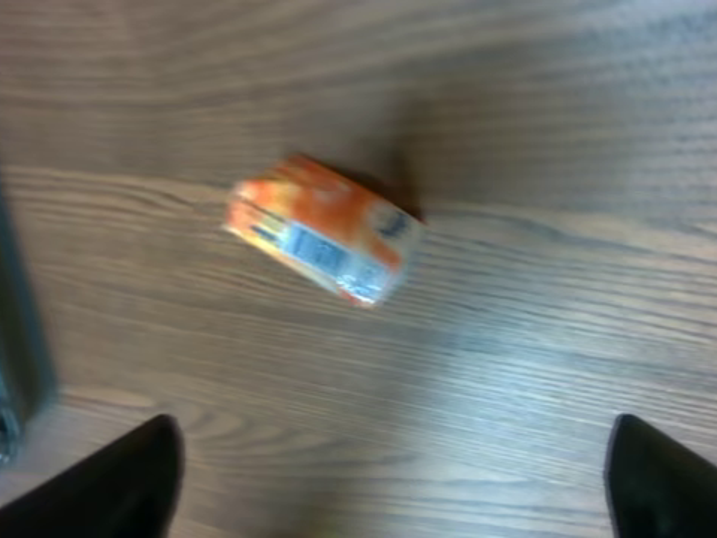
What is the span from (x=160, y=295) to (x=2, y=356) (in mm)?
111

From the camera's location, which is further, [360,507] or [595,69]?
[360,507]

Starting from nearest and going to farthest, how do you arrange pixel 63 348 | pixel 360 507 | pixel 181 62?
pixel 181 62 → pixel 360 507 → pixel 63 348

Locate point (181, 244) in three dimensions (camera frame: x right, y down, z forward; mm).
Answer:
(-103, -14, 291)

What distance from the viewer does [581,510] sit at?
278 millimetres

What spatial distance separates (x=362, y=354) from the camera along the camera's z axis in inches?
11.10

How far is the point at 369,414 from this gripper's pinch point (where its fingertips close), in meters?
0.211

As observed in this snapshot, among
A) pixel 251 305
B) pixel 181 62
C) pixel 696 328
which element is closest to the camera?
pixel 696 328

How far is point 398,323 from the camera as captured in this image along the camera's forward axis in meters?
0.266

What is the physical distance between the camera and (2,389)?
0.325m

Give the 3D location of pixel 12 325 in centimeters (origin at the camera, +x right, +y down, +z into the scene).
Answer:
(-22.6, 3.7, 32.8)

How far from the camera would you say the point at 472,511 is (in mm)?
304

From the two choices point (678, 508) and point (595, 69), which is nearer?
point (678, 508)

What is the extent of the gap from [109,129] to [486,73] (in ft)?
0.669

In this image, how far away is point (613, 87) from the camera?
19.0 cm

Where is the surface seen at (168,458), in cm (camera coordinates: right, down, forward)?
(-3.6, 3.5, 9.3)

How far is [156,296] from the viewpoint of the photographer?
314 mm

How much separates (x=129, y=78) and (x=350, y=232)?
154mm

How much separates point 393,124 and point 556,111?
71 mm

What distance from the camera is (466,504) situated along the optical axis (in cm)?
30.3

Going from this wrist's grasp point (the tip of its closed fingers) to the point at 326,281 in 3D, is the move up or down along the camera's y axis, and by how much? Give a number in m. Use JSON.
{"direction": "up", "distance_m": 0.029}

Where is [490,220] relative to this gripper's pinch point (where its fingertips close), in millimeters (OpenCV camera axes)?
(58, -57, 132)

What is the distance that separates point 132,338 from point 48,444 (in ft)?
0.560

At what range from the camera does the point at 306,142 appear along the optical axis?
0.791 feet

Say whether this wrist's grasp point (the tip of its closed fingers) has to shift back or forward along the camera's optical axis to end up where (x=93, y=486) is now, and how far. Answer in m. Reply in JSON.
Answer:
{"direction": "back", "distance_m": 0.025}

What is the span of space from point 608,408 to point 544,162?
0.444ft
